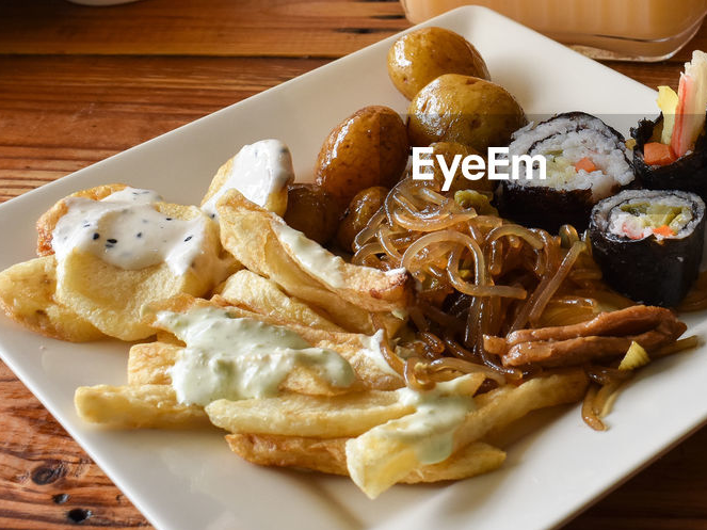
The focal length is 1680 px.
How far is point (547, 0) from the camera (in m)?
0.75
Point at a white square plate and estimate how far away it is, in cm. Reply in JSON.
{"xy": [548, 467], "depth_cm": 50.9}
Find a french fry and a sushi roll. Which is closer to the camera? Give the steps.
French fry: at (336, 458), depth ≈ 51.3 cm
Sushi roll: at (691, 142), depth ≈ 60.9 cm
Comparison: 51.3 < 60.9
Answer: french fry
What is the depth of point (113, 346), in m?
0.57
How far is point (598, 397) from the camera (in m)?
0.54
